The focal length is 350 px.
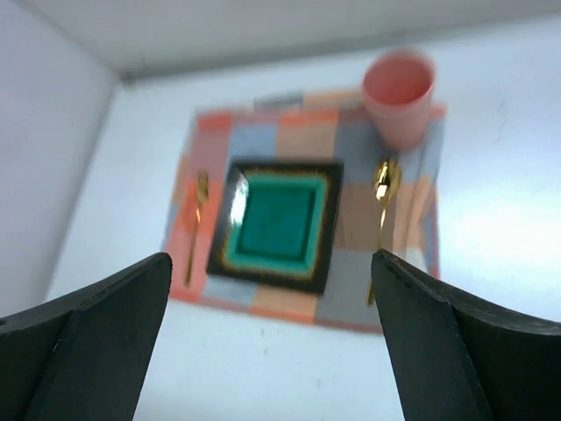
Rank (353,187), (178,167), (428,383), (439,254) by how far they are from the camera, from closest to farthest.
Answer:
(428,383)
(439,254)
(353,187)
(178,167)

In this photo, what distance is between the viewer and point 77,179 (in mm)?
823

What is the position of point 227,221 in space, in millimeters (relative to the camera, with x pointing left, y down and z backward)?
(95, 15, -604)

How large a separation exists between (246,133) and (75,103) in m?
0.465

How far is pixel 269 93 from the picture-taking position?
2.182ft

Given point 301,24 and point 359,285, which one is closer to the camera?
point 359,285

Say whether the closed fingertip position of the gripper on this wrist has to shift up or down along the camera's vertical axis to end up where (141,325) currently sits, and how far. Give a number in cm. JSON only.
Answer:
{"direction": "down", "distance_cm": 1.9}

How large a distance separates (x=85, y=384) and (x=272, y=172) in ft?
1.710

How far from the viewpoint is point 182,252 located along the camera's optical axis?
62.4 cm

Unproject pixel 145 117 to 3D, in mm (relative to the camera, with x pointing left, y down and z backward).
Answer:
(316, -221, -795)

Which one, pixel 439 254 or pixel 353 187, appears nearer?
pixel 439 254

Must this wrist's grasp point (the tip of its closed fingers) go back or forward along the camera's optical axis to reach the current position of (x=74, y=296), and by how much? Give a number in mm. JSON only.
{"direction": "back", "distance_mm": 55}

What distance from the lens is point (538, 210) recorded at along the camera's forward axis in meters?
0.431

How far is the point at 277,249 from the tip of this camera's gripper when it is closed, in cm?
40.0

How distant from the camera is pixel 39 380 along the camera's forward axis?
7.0 cm

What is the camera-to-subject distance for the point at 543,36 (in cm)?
49.5

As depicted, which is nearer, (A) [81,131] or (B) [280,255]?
(B) [280,255]

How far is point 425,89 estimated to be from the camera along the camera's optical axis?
0.422 meters

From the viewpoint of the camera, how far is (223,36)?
670 mm

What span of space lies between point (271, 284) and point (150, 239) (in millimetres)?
288

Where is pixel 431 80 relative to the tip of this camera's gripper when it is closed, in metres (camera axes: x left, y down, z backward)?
(-0.181, -0.175, -0.254)

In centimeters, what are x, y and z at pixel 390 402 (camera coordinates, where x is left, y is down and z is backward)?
(-13.7, 23.8, -43.3)

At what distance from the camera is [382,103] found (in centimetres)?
46.4

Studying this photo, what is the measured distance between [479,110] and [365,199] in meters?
0.206

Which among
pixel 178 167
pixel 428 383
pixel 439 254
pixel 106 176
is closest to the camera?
pixel 428 383

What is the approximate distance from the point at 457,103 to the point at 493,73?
6.6 cm

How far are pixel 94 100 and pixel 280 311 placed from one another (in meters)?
0.709
